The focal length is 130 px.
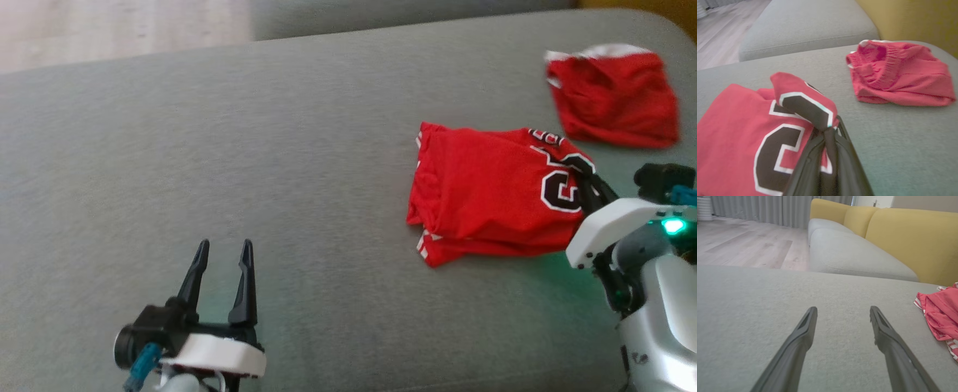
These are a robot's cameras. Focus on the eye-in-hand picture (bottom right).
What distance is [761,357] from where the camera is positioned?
16.3cm

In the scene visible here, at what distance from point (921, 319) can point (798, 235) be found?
273.1 cm

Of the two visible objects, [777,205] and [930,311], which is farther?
[777,205]

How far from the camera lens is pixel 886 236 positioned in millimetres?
1095

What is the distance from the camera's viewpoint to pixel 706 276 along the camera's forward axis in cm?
31.2

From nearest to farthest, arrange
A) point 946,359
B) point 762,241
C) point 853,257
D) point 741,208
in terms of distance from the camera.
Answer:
point 946,359 < point 853,257 < point 762,241 < point 741,208

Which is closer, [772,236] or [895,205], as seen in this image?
[895,205]

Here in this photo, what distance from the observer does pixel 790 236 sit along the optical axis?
2423 mm

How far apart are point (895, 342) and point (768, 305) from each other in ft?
0.722

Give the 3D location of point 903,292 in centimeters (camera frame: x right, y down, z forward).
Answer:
(21.6, -0.5, 35.5)

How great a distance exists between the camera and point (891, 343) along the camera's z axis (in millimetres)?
69

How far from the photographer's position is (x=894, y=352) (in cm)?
6.4

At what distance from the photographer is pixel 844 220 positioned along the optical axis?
8.193 feet

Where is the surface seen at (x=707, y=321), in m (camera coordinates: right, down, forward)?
(-0.169, 0.039, 0.197)

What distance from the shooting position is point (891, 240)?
3.337ft

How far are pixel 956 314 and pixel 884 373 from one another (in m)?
0.183

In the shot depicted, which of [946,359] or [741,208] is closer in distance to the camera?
[946,359]

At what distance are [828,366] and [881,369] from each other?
70 mm

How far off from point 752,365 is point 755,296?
0.138 metres

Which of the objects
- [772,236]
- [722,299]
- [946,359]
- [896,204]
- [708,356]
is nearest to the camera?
[708,356]

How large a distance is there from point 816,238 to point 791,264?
42.5 centimetres

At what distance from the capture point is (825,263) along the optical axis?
614 mm

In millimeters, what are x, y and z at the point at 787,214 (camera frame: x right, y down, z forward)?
(-906, -1829, 3202)
